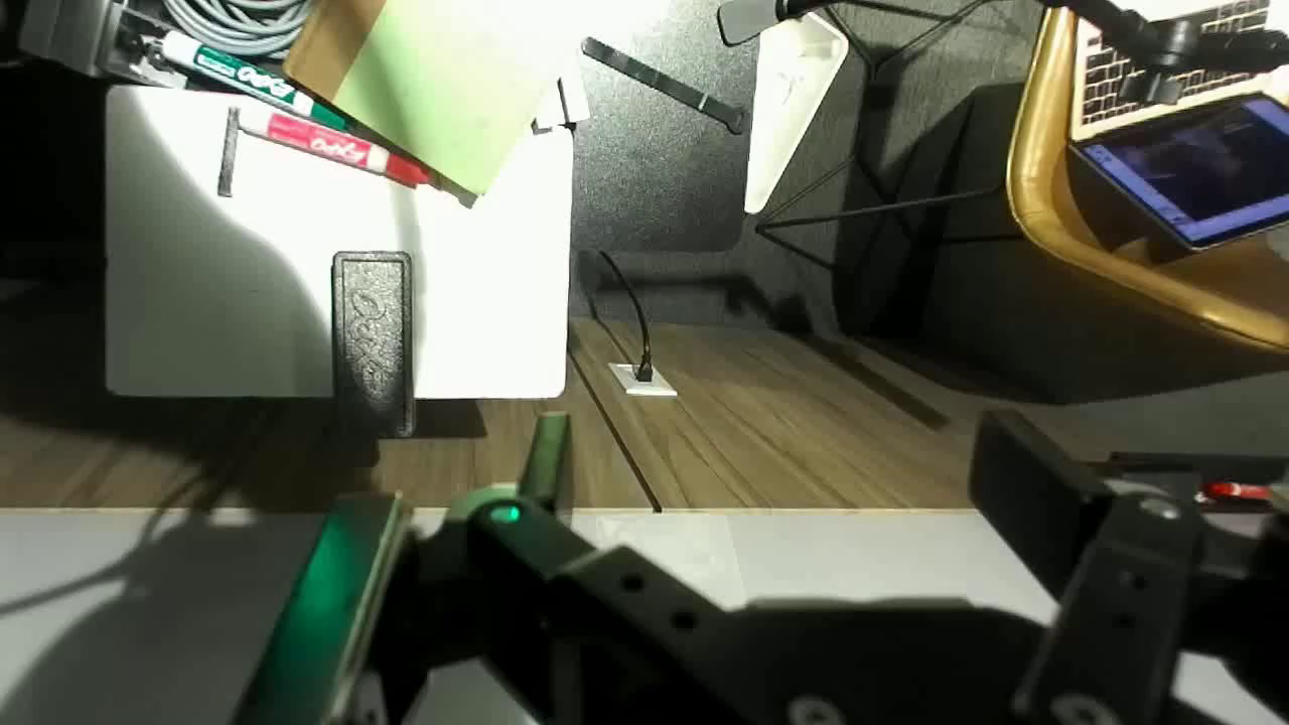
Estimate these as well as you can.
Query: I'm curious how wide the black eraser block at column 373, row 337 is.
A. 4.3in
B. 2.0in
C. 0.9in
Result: B. 2.0in
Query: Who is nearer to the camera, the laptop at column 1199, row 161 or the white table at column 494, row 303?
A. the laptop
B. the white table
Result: B. the white table
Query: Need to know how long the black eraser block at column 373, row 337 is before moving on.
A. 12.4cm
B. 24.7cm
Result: A. 12.4cm
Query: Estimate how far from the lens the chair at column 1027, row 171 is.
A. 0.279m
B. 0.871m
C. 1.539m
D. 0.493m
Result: B. 0.871m
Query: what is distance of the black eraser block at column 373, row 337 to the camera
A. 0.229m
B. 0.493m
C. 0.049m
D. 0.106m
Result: B. 0.493m
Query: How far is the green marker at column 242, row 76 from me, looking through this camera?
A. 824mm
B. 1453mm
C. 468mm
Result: C. 468mm
